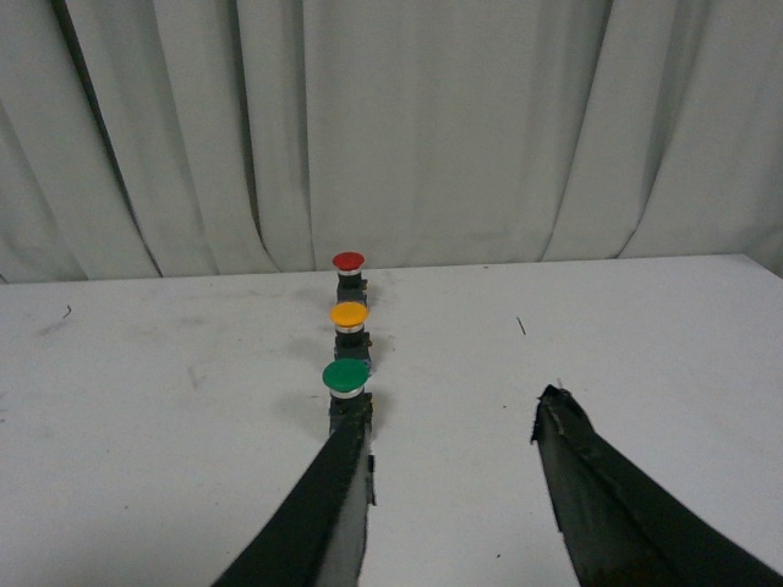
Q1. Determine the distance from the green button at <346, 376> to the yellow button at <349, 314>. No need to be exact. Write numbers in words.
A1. nine centimetres

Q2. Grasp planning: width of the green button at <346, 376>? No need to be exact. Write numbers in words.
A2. four centimetres

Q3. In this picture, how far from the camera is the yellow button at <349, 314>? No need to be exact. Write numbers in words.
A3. forty-eight centimetres

